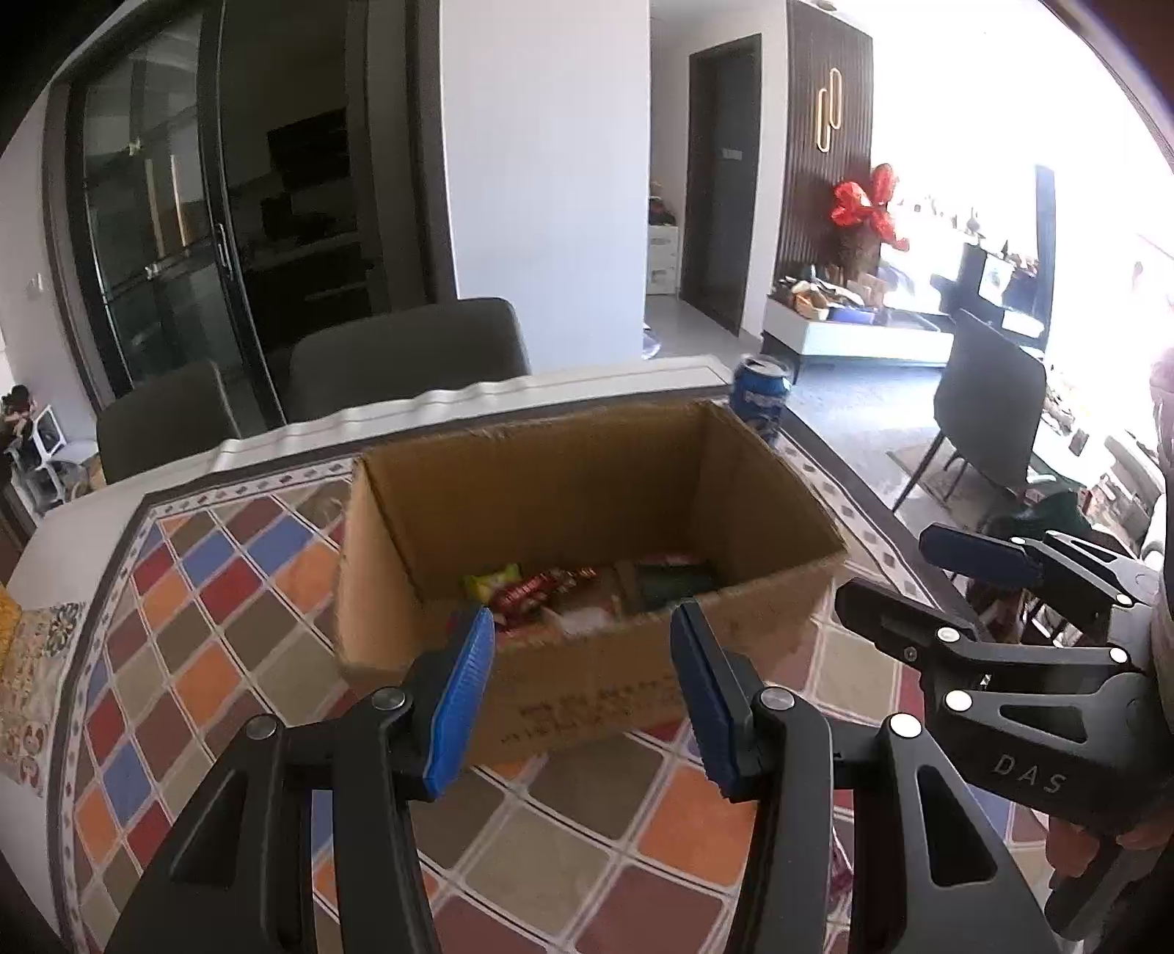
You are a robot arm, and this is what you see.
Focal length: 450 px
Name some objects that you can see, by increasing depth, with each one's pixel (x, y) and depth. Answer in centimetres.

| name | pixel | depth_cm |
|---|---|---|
| red snack package | [512, 602] | 30.1 |
| cardboard box | [609, 486] | 30.7 |
| blue soda can | [761, 389] | 42.0 |
| dark gray chair | [455, 345] | 62.6 |
| red balloon | [885, 180] | 168.1 |
| red balloon | [883, 224] | 172.8 |
| red balloon | [852, 207] | 176.2 |
| cardboard box | [663, 240] | 307.5 |
| cardboard box | [660, 281] | 332.3 |

